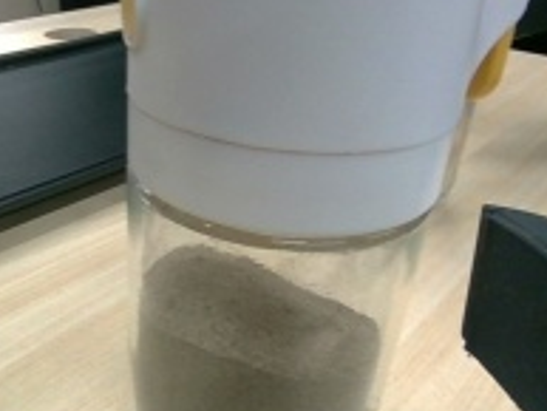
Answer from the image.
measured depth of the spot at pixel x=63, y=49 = 359 mm
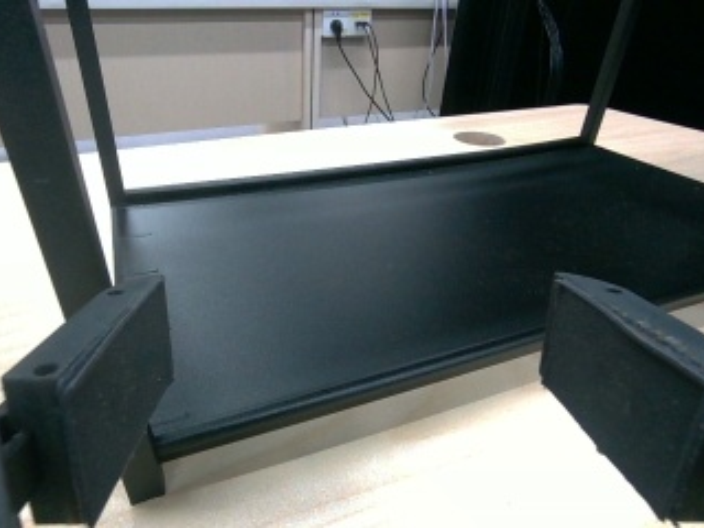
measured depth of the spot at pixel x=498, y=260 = 210 mm
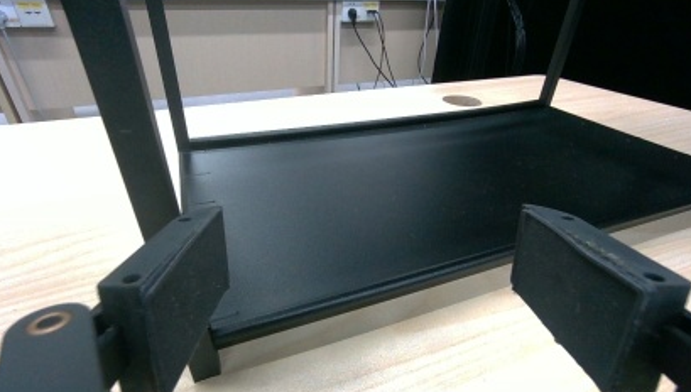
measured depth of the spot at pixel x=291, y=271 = 150 mm
